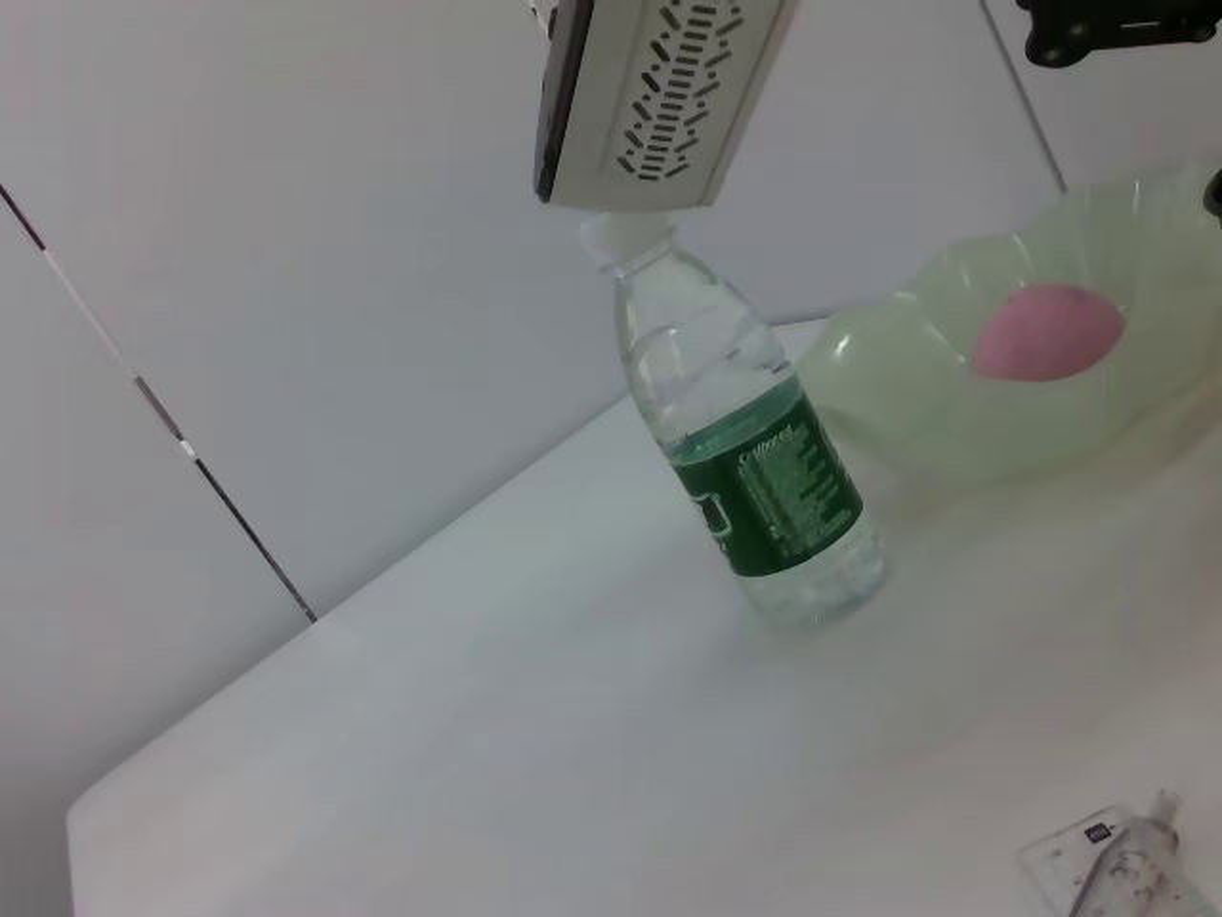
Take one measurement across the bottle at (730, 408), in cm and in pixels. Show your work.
True size ≈ 5.8 cm
Opposite edges: (660, 446), (795, 374)
Apparent size = √((795 − 660)² + (446 − 374)²) = 153 px
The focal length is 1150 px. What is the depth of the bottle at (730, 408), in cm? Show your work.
Distance from the camera = focal length × true size ÷ apparent size = 1150 × 5.8 ÷ 153 = 43.6 cm
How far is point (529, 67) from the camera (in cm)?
89.8
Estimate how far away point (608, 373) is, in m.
0.953
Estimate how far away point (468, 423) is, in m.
0.904
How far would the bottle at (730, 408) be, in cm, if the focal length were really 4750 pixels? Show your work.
Distance from the camera = focal length × true size ÷ apparent size = 4750 × 5.8 ÷ 153 = 180.1 cm
